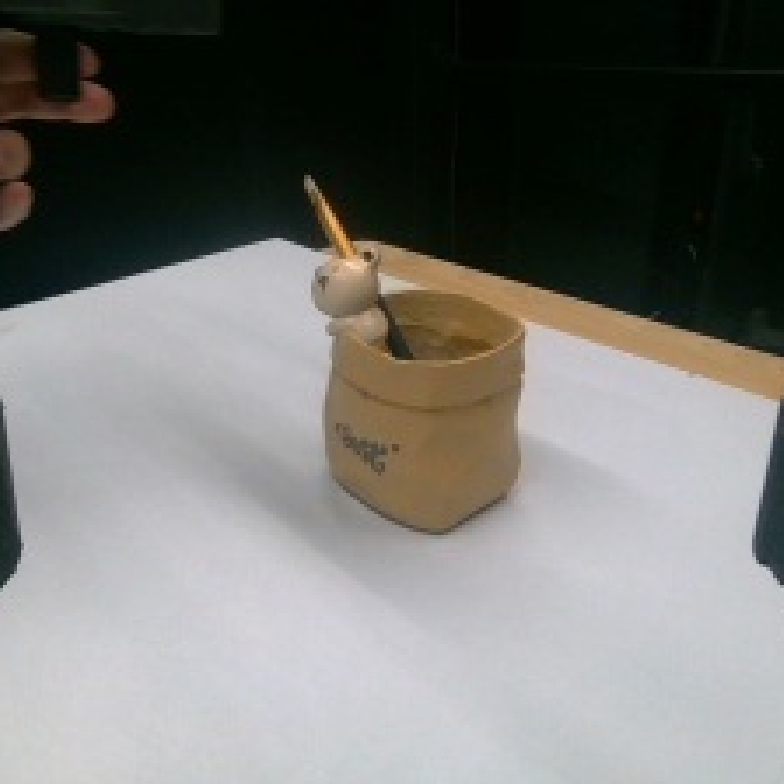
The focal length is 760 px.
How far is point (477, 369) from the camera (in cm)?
27.6
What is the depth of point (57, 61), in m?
0.311
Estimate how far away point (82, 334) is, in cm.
52.3
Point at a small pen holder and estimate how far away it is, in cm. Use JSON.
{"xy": [421, 414], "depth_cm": 28.4}
